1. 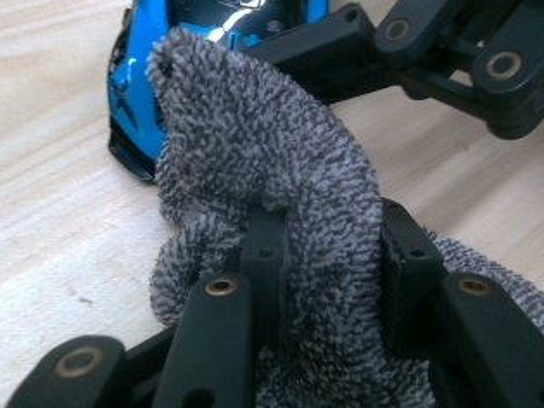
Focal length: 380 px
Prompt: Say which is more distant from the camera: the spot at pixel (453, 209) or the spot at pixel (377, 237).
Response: the spot at pixel (453, 209)

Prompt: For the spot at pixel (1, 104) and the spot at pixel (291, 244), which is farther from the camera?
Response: the spot at pixel (1, 104)

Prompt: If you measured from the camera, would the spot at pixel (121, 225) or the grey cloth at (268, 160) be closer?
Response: the grey cloth at (268, 160)

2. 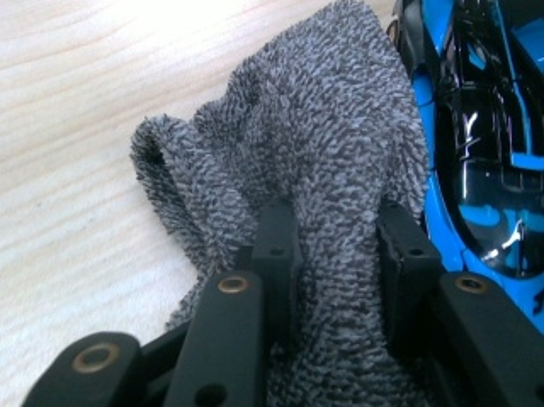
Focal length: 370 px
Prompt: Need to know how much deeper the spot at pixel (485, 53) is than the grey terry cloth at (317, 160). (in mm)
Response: 38 millimeters

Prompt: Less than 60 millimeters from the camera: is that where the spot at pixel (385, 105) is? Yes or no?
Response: no

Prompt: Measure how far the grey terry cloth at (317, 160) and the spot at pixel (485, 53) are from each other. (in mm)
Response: 83 millimeters

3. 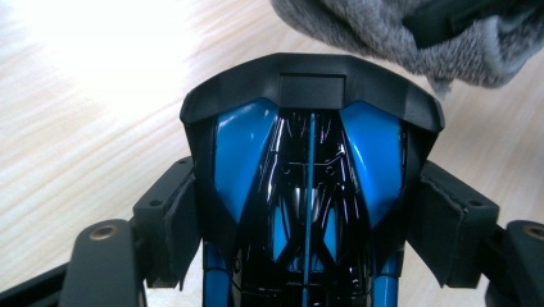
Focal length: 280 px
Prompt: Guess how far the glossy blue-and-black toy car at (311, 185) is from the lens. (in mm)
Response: 75 millimeters

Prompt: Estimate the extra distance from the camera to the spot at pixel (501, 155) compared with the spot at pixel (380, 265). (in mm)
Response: 157 millimeters

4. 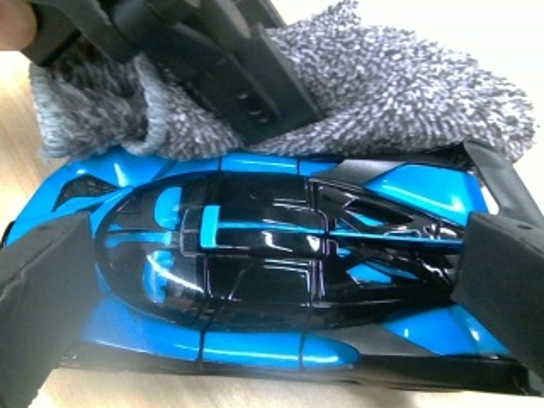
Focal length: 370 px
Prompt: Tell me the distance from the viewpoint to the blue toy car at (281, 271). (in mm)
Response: 90 millimeters

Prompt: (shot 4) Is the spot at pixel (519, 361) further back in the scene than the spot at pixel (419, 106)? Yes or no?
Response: no

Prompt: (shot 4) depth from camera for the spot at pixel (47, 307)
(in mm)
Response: 62 millimeters

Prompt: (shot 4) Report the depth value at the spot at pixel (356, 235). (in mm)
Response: 94 millimeters

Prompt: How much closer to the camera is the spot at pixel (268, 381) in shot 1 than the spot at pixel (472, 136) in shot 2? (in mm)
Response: 27 millimeters

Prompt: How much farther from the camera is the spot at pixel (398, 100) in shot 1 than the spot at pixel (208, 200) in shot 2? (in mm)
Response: 65 millimeters

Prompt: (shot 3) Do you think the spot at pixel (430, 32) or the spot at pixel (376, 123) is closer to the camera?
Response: the spot at pixel (376, 123)

